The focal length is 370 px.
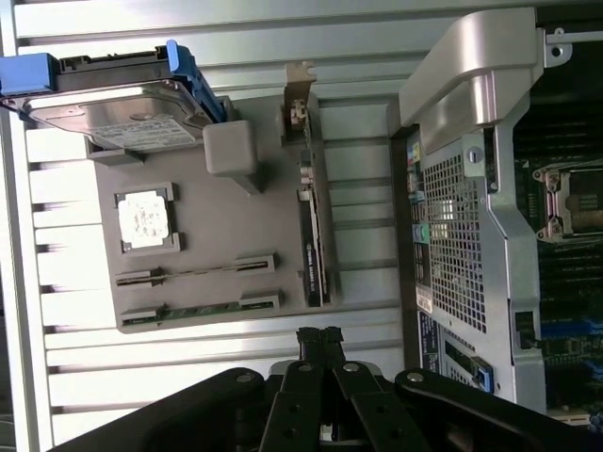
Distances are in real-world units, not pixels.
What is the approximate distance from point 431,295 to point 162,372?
26.3cm

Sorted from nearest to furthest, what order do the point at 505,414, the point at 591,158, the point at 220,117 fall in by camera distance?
1. the point at 505,414
2. the point at 220,117
3. the point at 591,158

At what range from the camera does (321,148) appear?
1.157 ft

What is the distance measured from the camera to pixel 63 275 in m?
0.36

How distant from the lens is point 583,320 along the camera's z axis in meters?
0.34

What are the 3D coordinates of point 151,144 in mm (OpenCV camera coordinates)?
(-126, -72, 311)

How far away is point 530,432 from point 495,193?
6.17 inches

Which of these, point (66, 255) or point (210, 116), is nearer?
point (210, 116)

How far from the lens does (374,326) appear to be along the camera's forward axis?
0.36 meters

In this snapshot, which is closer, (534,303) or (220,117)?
(534,303)

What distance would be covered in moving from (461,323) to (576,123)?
0.23 metres

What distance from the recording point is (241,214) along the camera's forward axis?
348 mm

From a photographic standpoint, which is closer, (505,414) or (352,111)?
(505,414)

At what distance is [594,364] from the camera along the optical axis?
0.34m

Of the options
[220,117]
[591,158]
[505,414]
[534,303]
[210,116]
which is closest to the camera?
[505,414]

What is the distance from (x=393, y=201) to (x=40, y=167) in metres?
0.34

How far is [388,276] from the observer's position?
0.36 metres

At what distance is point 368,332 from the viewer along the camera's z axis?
1.177 feet

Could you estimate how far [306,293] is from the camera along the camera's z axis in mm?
288

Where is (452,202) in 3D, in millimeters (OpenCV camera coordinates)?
(104, -19, 253)

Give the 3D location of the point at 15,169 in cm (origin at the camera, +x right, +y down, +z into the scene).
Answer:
(-27.6, -5.9, 35.5)

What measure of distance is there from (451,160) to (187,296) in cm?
25.6

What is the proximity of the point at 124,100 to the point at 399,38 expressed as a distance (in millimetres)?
268
